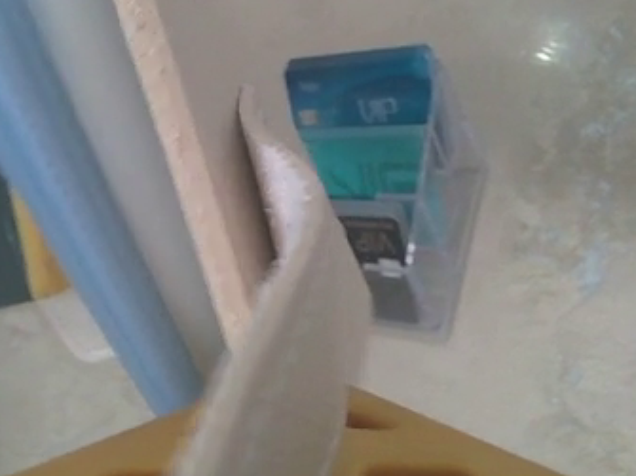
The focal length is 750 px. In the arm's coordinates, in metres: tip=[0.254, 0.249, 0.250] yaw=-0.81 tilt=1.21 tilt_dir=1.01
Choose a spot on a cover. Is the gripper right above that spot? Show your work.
Cover: pixel (131, 19)
Spot straight below the gripper: below the image
Gap right in the image ≈ 0.010 m
Gap up in the image ≈ 0.025 m
Image right, in the arm's axes = (cos(yaw), sin(yaw)) = (cos(-0.81), sin(-0.81)) = (0.689, -0.724)
Image up, in the arm's axes = (-sin(yaw), cos(yaw)) = (0.724, 0.689)
Move = gap right × image right + gap up × image up = 0.010 × (0.689, -0.724) + 0.025 × (0.724, 0.689) = (0.025, 0.010) m
New position = tip + move = (0.254, 0.249) + (0.025, 0.010) = (0.279, 0.259) m
Length of the move = √(0.025² + 0.010²) = 0.027 m
Lined up (within 0.02 m)? 0.027 ≥ 0.02, so no
